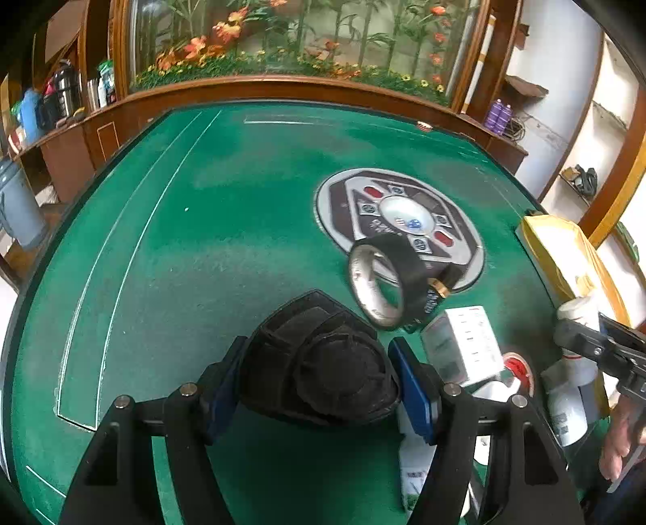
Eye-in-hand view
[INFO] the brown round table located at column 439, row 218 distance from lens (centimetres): Not in frame
